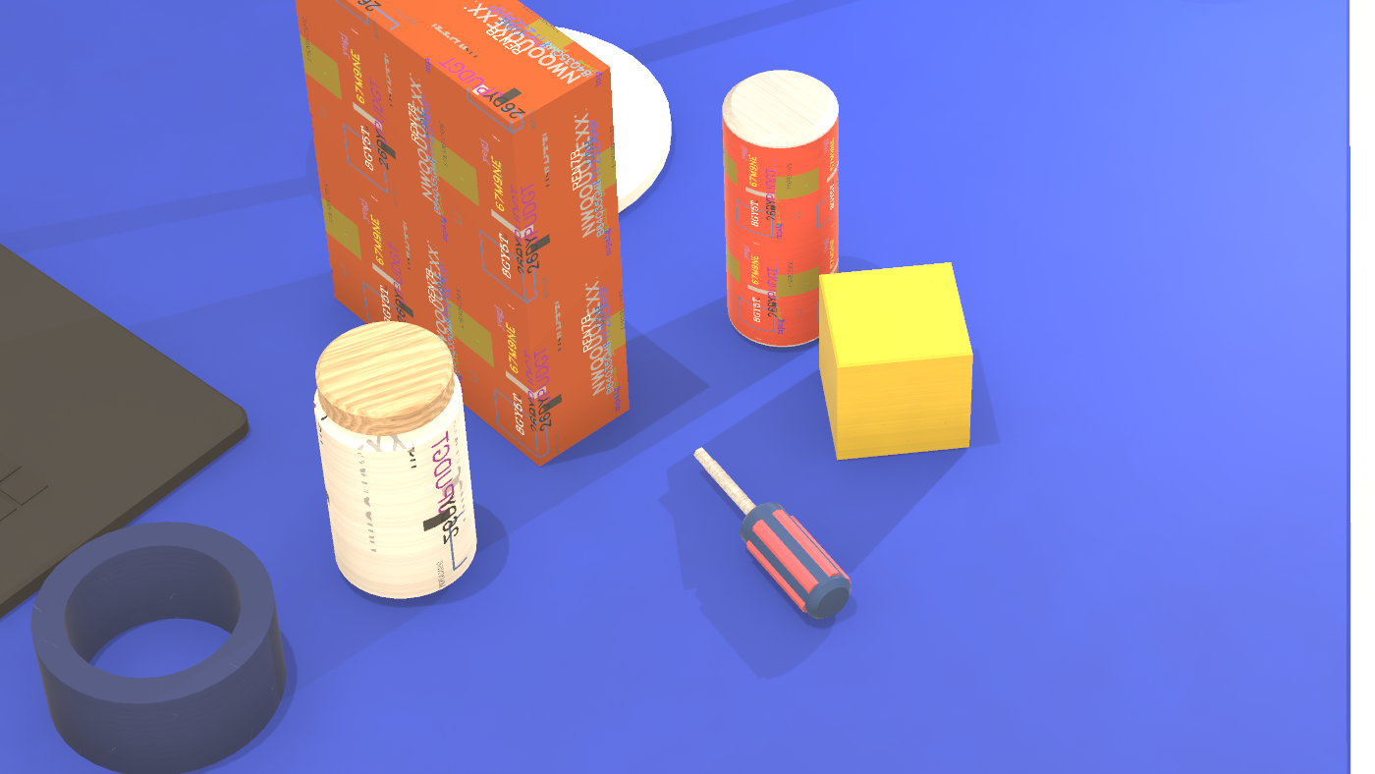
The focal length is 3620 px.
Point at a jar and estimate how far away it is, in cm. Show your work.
Pixel: (395, 460)
Opposite edges: (376, 322), (415, 596)
Size in pixels = sqrt((415 - 376)^2 + (596 - 322)^2) = 277 px
Actual size: about 12.8 cm
Depth = focal length * actual size / size in pixels = 3620 * 12.8 / 277 = 167.3 cm
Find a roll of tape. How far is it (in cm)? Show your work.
Pixel: (141, 592)
Opposite edges: (40, 672), (278, 625)
Size in pixels = sqrt((278 - 40)^2 + (672 - 625)^2) = 243 px
Actual size: about 10.2 cm
Depth = focal length * actual size / size in pixels = 3620 * 10.2 / 243 = 152.0 cm
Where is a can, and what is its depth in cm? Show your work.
Pixel: (780, 203)
Opposite edges: (725, 208), (838, 208)
Size in pixels = 838 - 725 = 113 px
Actual size: about 5.2 cm
Depth = focal length * actual size / size in pixels = 3620 * 5.2 / 113 = 166.6 cm
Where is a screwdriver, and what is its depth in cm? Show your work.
Pixel: (786, 550)
Opposite edges: (748, 548), (787, 513)
Size in pixels = sqrt((787 - 748)^2 + (548 - 513)^2) = 52 px
Actual size: about 2.3 cm
Depth = focal length * actual size / size in pixels = 3620 * 2.3 / 52 = 160.1 cm
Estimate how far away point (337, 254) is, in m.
1.732
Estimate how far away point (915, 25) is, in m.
1.896
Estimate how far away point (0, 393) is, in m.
1.703
